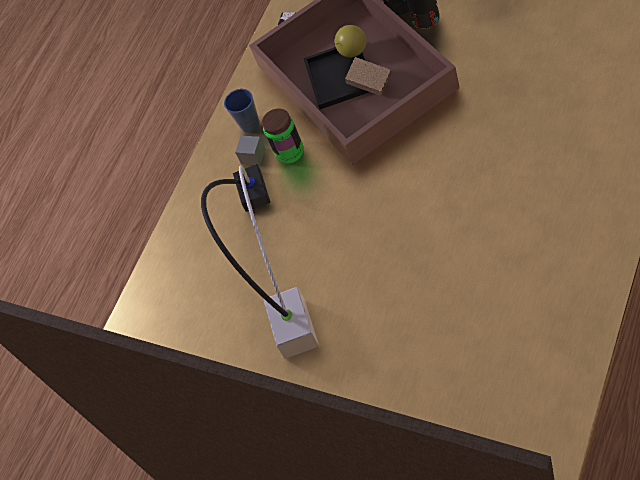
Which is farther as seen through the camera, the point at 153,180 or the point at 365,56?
the point at 153,180

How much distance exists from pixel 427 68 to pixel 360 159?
277mm

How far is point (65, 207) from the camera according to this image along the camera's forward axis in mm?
3281

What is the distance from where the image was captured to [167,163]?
327.5 centimetres

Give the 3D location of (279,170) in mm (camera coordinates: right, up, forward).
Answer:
(-90, 155, 2379)

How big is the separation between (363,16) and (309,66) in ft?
0.612

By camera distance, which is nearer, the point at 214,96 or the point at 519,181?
the point at 519,181

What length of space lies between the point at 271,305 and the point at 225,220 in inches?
13.56

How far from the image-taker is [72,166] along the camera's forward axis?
336.1cm

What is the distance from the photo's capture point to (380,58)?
2.473 metres

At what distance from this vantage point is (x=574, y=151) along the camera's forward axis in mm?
2222

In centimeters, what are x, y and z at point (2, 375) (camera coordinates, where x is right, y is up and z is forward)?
(-90.0, -38.4, 301.8)

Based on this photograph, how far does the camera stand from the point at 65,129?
3.450 metres

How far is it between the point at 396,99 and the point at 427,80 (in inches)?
3.28

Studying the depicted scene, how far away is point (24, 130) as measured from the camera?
3.492 m

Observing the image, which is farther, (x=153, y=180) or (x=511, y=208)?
(x=153, y=180)

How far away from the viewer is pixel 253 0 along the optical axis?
354.9 centimetres
